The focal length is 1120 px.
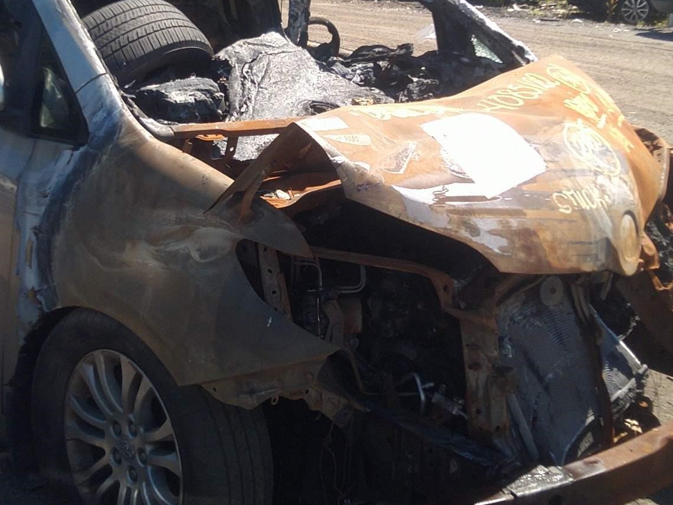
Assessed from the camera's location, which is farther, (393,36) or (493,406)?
(393,36)

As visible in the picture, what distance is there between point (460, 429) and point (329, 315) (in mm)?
459

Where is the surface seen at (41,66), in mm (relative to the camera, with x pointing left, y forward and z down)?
(879, 3281, -553)

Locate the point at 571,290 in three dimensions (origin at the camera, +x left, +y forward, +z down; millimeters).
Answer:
(-695, 3361, 111)

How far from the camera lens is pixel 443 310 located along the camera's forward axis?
3041 mm

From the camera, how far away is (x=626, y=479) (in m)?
2.91

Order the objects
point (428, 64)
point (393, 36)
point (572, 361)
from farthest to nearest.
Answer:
point (393, 36) → point (428, 64) → point (572, 361)

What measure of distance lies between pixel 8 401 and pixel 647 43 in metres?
15.6

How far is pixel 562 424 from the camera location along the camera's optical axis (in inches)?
127

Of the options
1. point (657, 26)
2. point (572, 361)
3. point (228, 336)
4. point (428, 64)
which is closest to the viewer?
point (228, 336)

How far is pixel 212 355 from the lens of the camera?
2778 millimetres

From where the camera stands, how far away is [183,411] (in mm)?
2906

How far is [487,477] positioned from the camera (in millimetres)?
2804

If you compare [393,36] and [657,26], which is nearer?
[393,36]

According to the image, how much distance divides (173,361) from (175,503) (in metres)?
0.47

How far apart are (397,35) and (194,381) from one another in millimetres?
14764

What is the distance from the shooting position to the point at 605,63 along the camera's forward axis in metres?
14.5

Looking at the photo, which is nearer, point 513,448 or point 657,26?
point 513,448

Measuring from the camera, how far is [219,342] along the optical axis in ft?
9.12

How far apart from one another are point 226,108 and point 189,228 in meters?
0.90

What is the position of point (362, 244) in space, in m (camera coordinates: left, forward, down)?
(-0.07, 3.13, -0.02)

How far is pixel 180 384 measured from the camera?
2.85 meters

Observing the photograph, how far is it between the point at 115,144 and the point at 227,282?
0.56m
